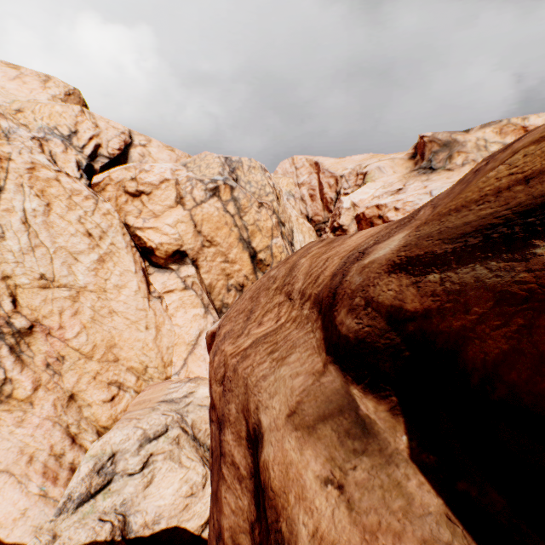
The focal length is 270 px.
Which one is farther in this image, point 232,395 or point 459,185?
point 232,395

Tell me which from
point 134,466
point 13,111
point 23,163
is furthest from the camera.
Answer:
point 13,111

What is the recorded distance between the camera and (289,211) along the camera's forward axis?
4112cm

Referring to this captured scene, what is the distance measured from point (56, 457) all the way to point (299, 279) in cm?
1513

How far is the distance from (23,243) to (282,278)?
58.7 feet

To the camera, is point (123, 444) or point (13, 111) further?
point (13, 111)

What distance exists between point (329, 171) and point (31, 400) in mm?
40900

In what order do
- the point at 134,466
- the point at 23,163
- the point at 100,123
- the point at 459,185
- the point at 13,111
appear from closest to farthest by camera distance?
1. the point at 459,185
2. the point at 134,466
3. the point at 23,163
4. the point at 13,111
5. the point at 100,123

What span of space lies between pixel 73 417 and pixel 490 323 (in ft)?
61.7

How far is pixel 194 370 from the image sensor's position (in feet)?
66.8

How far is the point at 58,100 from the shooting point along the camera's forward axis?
44344mm

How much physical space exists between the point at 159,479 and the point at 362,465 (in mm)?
14116

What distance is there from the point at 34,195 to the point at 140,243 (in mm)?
7824

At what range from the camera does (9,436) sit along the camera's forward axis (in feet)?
40.5

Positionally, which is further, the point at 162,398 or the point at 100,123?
the point at 100,123

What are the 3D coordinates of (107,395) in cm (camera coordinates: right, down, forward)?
(-971, 725, 1606)

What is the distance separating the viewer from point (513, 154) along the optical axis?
276cm

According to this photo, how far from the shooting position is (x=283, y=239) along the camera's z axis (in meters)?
33.6

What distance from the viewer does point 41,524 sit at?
10477mm

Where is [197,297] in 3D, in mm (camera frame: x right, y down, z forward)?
(-6495, 2165, 23484)

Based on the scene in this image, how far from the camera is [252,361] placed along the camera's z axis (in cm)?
486

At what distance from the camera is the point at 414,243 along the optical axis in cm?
307

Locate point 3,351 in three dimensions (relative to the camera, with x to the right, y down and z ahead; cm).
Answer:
(-1347, 395, 1366)
